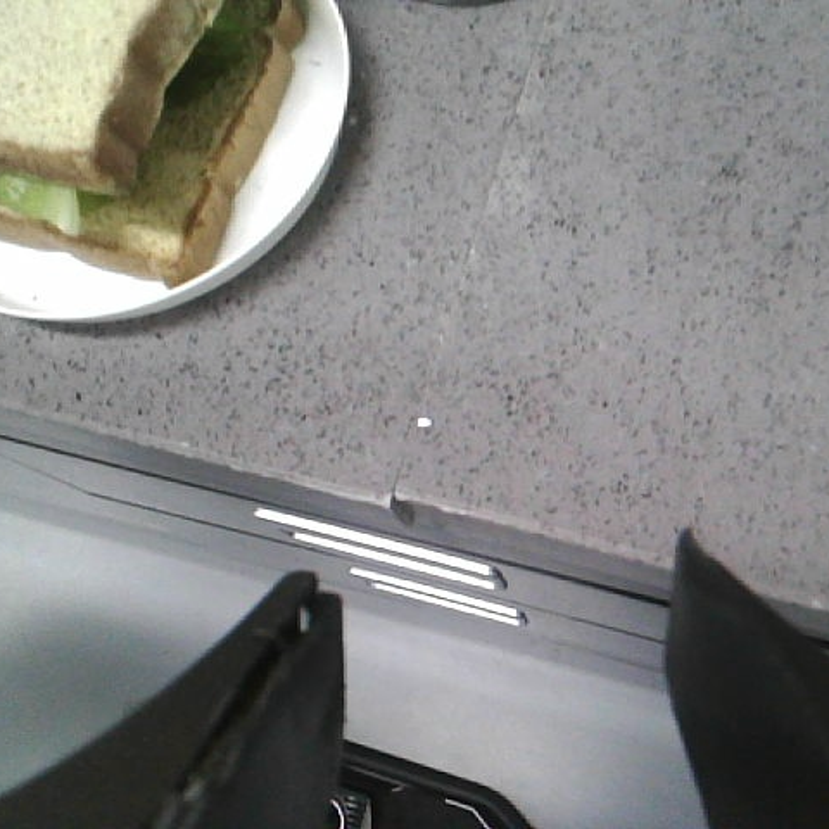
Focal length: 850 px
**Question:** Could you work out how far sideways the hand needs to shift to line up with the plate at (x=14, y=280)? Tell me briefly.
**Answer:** About 17.9 cm left.

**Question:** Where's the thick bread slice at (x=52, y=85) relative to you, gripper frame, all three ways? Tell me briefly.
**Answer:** Head 13.8 cm left, 6.7 cm up and 18.4 cm forward.

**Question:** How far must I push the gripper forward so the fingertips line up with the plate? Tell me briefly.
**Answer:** Roughly 21.4 cm ahead of the tips.

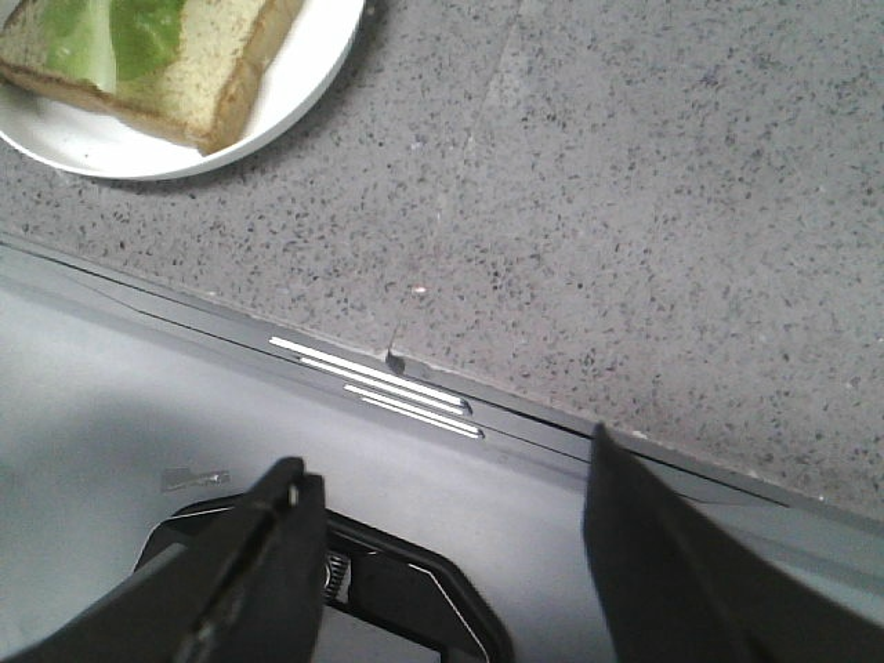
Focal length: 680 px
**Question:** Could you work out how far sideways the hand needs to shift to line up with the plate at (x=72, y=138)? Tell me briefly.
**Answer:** About 16.0 cm left.

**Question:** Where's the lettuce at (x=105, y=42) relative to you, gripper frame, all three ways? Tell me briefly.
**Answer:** Head 12.7 cm left, 7.6 cm up and 17.5 cm forward.

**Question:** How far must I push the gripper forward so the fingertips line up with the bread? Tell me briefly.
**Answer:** Roughly 18.1 cm ahead of the tips.

